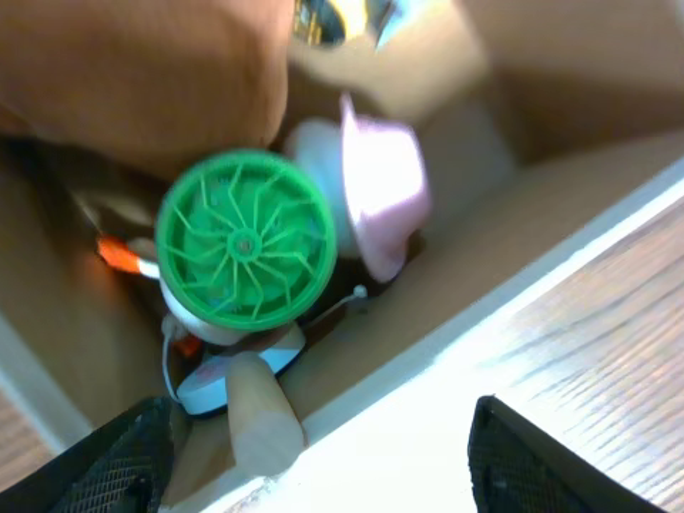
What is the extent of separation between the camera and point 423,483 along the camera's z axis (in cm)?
22.6

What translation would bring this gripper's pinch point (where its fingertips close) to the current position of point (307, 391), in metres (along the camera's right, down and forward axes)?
(-0.003, 0.005, 0.037)

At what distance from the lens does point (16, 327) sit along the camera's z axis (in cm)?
10.3

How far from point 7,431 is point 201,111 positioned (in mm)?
173

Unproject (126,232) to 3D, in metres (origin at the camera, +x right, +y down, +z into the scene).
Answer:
(-0.090, -0.010, 0.188)

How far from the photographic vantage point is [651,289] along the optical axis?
9.20 inches

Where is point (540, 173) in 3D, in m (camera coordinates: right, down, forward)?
(0.081, -0.034, 0.193)

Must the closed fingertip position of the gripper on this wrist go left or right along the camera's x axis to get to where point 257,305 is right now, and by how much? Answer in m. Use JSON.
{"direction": "left", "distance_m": 0.018}

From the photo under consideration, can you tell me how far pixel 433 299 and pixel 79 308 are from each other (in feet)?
0.35

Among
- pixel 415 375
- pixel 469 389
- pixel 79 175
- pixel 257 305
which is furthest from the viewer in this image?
pixel 469 389

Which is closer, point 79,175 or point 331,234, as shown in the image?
point 331,234

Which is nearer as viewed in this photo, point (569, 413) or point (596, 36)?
point (596, 36)

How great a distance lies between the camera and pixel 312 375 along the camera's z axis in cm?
14.0

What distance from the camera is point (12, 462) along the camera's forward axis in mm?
193

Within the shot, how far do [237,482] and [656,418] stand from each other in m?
0.23

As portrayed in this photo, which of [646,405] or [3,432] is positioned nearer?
[3,432]

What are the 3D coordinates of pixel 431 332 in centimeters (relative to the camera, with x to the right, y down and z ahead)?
(2.3, 1.9, 12.0)

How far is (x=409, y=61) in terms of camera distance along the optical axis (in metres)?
0.20

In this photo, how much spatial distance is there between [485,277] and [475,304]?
0.048 ft

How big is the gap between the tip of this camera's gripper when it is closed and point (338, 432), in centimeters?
1.5

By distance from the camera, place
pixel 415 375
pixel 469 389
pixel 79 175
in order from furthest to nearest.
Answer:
pixel 469 389 → pixel 79 175 → pixel 415 375

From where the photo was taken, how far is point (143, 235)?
0.19 m

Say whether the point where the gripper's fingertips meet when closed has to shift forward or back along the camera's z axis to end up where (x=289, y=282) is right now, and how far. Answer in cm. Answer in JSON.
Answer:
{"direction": "forward", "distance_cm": 3.9}

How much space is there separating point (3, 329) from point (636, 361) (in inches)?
10.39

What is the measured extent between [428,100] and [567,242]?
105 mm

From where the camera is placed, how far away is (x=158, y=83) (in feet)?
0.36

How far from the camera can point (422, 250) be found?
0.20 metres
